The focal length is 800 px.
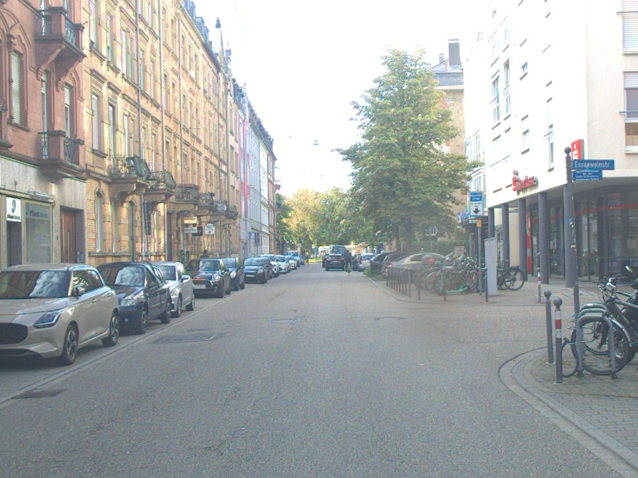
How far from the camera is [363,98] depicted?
45.4 m

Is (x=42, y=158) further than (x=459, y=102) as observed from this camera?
No

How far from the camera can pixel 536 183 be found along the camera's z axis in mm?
28852

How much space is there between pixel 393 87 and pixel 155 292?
96.9ft

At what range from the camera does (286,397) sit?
8.65m

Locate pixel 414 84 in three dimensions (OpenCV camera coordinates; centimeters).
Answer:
(532, -820, 4472)

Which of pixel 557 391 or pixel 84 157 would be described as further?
pixel 84 157

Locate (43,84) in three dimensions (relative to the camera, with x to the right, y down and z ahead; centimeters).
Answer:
(-861, -461, 2534)

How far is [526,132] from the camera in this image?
30.9 m

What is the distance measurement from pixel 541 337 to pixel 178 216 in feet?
116

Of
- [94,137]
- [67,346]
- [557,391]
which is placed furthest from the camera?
[94,137]

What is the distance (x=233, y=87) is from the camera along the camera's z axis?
240ft

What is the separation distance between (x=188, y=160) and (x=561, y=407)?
44251 millimetres

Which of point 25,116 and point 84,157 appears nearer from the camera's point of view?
point 25,116

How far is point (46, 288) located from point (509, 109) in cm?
2370

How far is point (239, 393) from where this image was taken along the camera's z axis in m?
9.06

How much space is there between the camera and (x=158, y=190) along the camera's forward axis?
3763 centimetres

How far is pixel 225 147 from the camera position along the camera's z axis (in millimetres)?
68699

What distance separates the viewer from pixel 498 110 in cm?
3555

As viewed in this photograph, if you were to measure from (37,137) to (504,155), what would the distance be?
63.7ft

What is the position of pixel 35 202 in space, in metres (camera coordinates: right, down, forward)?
(-8.30, -1.02, 23.69)

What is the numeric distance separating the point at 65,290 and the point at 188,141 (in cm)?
3642

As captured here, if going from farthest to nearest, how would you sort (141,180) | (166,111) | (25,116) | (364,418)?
1. (166,111)
2. (141,180)
3. (25,116)
4. (364,418)
